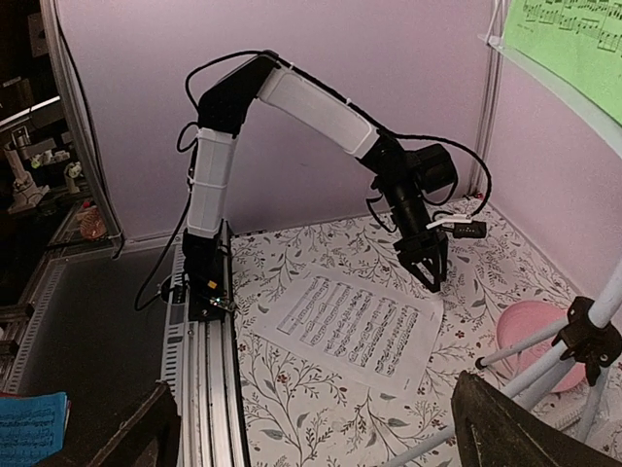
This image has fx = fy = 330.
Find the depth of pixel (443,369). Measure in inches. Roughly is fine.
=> 19 in
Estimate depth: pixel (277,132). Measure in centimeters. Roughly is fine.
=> 73 cm
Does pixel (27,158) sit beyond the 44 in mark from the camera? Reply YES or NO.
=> NO
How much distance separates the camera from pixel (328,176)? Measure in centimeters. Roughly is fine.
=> 83 cm
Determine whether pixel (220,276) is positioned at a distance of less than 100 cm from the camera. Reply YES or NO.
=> YES
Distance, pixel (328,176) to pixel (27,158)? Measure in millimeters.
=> 818 mm
